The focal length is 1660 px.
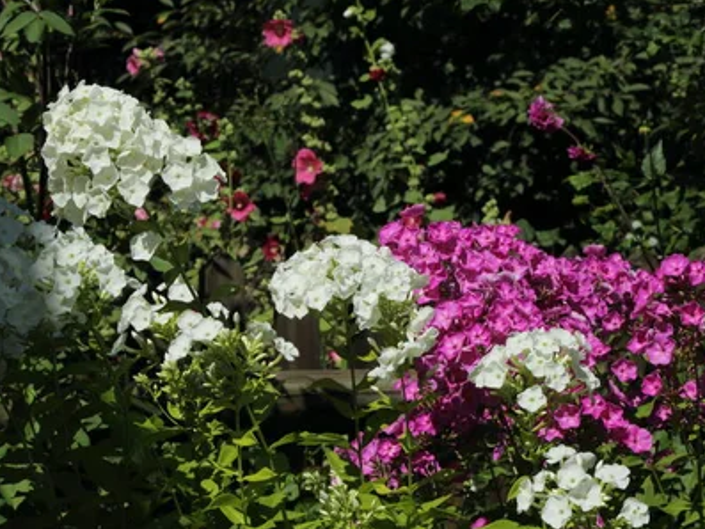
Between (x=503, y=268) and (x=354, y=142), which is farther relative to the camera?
(x=354, y=142)

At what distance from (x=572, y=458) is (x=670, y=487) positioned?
69cm

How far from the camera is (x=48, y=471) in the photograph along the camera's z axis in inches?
93.1

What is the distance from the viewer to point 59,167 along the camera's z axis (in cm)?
237

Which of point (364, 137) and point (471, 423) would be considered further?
point (364, 137)

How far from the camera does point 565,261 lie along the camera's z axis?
109 inches

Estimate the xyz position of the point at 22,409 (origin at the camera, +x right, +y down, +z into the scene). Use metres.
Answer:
(-0.48, 0.21, 2.39)

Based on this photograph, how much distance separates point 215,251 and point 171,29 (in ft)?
6.33

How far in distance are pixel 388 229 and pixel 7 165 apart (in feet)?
6.33

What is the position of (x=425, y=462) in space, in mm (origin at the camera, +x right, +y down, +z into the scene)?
(119, 325, 2725)

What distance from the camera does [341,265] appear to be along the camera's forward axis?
232cm

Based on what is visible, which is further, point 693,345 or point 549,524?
point 693,345

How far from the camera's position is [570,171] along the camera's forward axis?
5.26m

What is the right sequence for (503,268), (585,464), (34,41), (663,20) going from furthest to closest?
1. (663,20)
2. (34,41)
3. (503,268)
4. (585,464)

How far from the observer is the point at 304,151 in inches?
196

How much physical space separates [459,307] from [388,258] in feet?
0.77

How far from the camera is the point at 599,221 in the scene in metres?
4.87

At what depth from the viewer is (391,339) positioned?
94.9 inches

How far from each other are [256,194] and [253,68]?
2.22 ft

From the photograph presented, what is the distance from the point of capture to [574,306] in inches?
109

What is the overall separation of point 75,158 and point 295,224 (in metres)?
2.73

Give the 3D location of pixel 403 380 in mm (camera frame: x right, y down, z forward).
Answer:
(81, 184, 2619)

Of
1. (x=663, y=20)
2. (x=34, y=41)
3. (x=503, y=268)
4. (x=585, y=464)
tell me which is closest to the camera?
(x=585, y=464)
